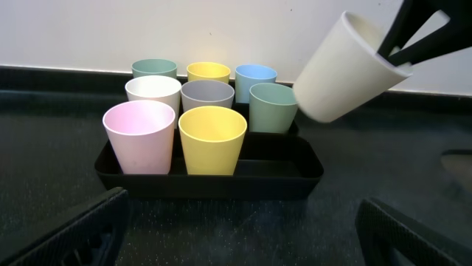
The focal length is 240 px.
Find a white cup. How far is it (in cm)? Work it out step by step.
Position in the image: (155, 88)
Opposite edges: (128, 82), (179, 98)
Apparent span = √((179 − 128)² + (98 − 82)²) = 53 px
Physical span ≈ 7.8 cm
Distance from the camera = focal length × physical span ÷ apparent span = 240 × 7.8 ÷ 53 = 35.3 cm
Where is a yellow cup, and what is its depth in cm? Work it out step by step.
Position in the image: (212, 125)
Opposite edges: (212, 106), (212, 174)
Apparent span = 174 − 106 = 68 px
Physical span ≈ 8.2 cm
Distance from the camera = focal length × physical span ÷ apparent span = 240 × 8.2 ÷ 68 = 28.9 cm
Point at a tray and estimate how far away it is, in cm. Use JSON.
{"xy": [279, 168], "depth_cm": 34.1}
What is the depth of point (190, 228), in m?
0.25
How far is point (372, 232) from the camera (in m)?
0.09
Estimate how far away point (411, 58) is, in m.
0.20
